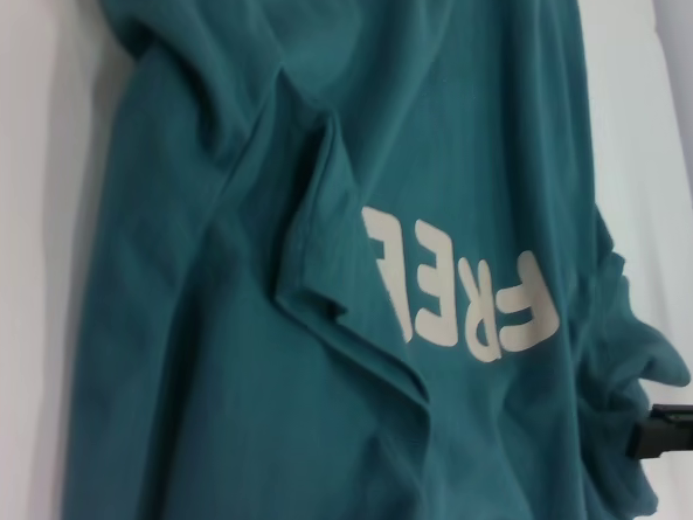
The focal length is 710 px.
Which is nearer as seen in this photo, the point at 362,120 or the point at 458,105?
the point at 362,120

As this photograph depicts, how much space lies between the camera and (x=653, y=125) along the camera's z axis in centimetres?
72.2

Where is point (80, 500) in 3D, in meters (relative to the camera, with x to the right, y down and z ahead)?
(-0.062, 0.056, 0.165)

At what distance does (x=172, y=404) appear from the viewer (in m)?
0.18

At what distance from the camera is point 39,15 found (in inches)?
7.20

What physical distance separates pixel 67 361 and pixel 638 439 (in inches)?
12.24

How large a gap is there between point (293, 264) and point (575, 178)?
1.024ft

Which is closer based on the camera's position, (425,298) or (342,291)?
(342,291)

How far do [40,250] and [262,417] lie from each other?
72 millimetres

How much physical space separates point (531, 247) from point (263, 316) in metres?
0.21

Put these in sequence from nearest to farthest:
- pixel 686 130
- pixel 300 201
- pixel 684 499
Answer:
pixel 300 201 < pixel 684 499 < pixel 686 130

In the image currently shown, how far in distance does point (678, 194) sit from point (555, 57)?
1.147 feet

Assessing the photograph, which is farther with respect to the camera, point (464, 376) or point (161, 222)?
point (464, 376)

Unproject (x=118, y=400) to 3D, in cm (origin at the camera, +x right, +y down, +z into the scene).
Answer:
(-5.4, 3.4, 17.0)

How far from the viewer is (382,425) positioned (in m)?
0.26

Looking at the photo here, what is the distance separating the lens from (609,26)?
64.8 cm

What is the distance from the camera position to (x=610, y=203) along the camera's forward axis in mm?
553

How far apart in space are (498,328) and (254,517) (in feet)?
0.65

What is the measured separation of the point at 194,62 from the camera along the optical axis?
191mm

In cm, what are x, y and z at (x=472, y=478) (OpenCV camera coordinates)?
(5.3, 9.2, 29.9)

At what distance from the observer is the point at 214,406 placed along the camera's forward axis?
0.18 metres

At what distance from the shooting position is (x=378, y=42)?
297 millimetres

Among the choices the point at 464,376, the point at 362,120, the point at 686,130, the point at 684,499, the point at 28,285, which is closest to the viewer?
the point at 28,285
